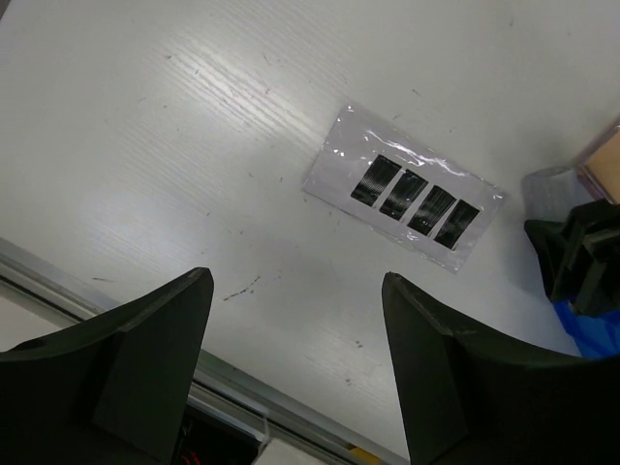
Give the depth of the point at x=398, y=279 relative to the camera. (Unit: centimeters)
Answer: roughly 13.2 centimeters
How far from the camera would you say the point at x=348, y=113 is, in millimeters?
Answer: roughly 316 millimeters
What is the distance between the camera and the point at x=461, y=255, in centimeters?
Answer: roughly 35.5 centimeters
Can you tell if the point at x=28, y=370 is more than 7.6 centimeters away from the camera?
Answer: no
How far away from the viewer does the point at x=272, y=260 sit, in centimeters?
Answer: roughly 34.0 centimeters
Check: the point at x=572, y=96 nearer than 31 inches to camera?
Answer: yes
